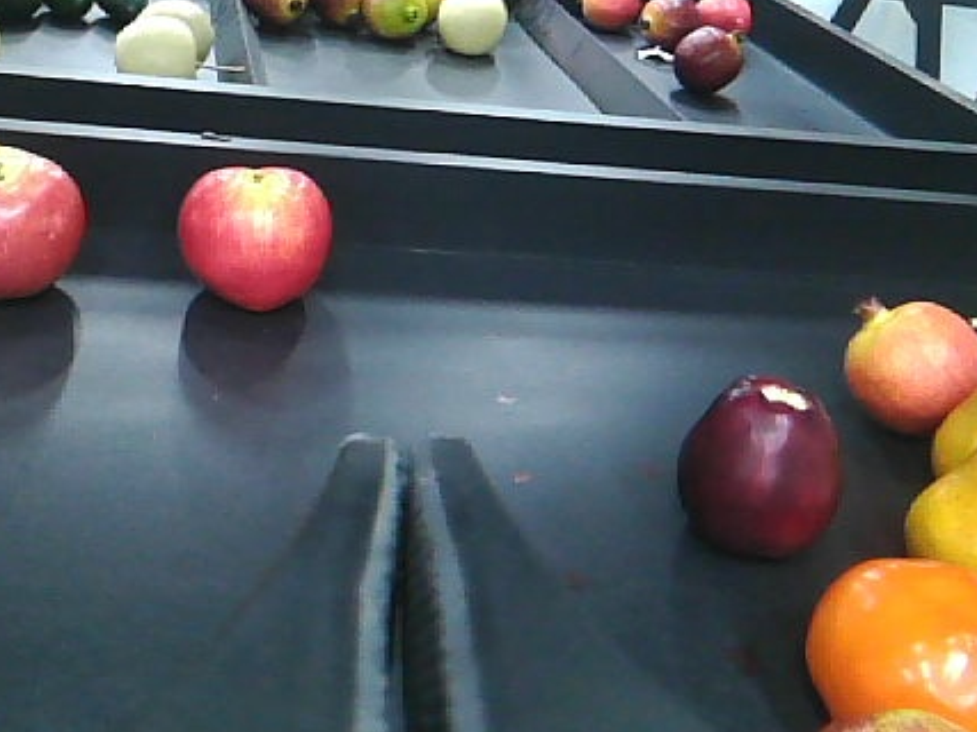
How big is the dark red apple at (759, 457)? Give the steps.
True size ≈ 8.6 cm
Edge pixels: (759, 376), (759, 557)
Size in pixels = 557 - 376 = 181 px
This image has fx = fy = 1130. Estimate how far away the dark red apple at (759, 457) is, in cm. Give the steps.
Depth = focal length · true size / size in pixels = 1130 · 8.6 / 181 = 53.7 cm
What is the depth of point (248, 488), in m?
0.57
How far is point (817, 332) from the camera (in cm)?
81.0
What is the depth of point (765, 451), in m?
0.54
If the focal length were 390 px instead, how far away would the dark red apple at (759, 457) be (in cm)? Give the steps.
Depth = focal length · true size / size in pixels = 390 · 8.6 / 181 = 18.5 cm
